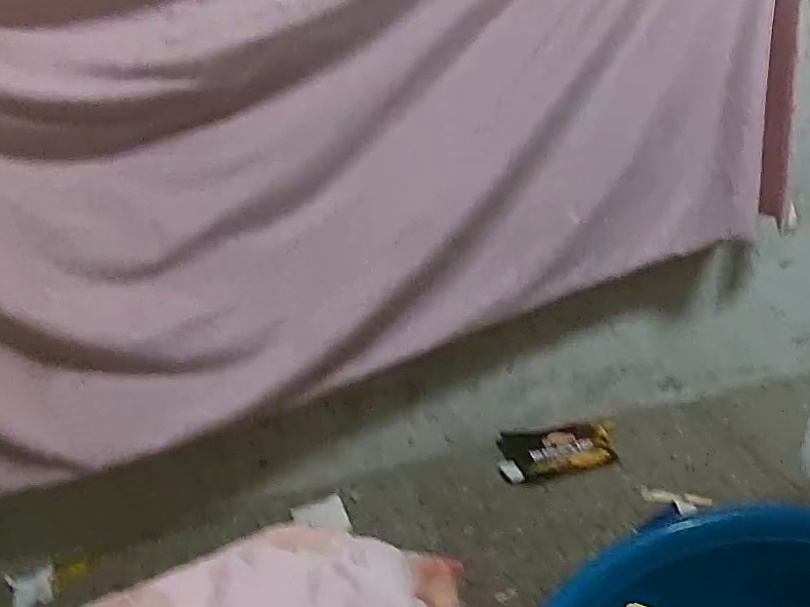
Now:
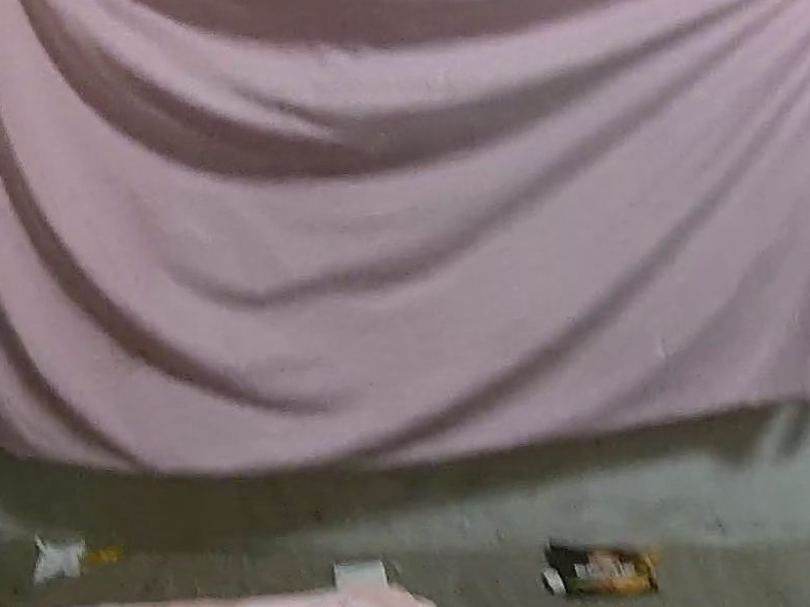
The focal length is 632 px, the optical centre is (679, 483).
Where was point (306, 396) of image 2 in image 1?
[221, 348]
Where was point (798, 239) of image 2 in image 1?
[701, 80]
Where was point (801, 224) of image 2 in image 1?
[701, 64]
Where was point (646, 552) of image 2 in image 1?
[600, 422]
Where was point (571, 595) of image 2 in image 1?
[531, 481]
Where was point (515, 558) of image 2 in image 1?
[468, 456]
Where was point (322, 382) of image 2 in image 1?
[235, 330]
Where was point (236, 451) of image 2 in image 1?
[166, 424]
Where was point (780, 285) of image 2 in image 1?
[690, 129]
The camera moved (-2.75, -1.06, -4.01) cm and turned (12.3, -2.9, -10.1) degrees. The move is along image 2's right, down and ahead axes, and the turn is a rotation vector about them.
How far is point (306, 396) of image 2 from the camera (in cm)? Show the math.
In image 1: (221, 348)
Lens distortion: too large to triangulate
Depth by eye: about 83.4 cm
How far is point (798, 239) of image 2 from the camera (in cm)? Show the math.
In image 1: (701, 80)
Lens distortion: too large to triangulate
Depth by eye: about 105.3 cm
